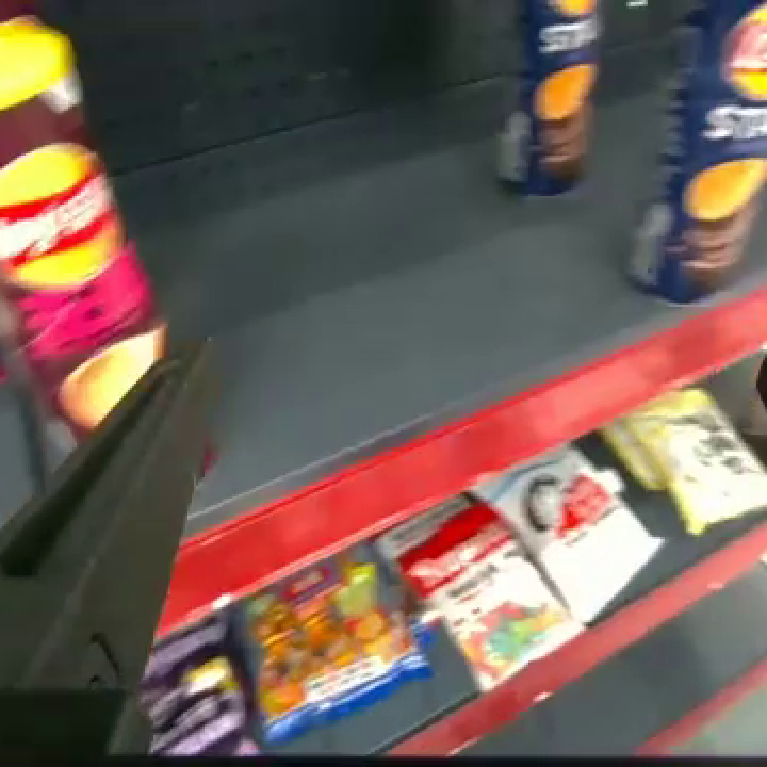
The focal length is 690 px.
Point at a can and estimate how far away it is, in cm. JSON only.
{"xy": [544, 139], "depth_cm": 51.3}
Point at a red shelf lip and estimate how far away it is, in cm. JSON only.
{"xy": [288, 533], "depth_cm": 34.3}
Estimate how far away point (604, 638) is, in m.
0.733
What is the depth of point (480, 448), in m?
0.379
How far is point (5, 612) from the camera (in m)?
0.071
